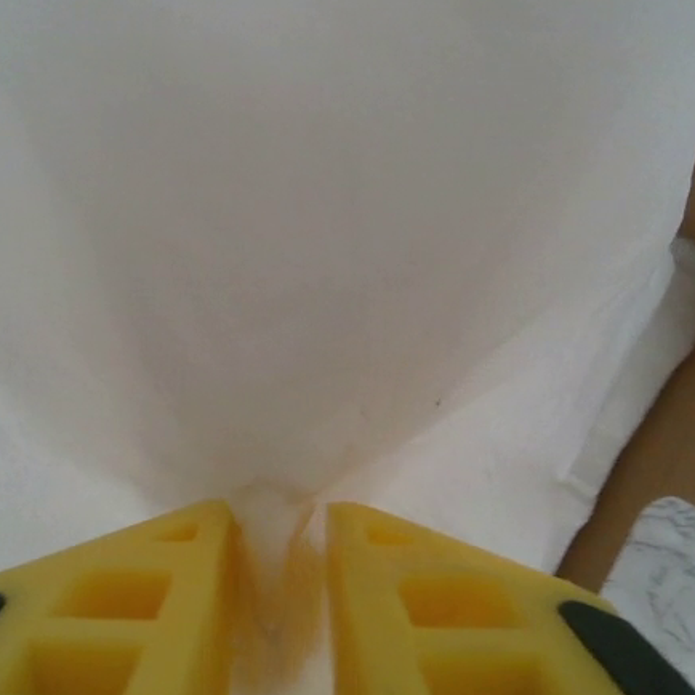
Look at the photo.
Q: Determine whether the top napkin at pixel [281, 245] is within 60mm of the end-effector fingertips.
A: Yes
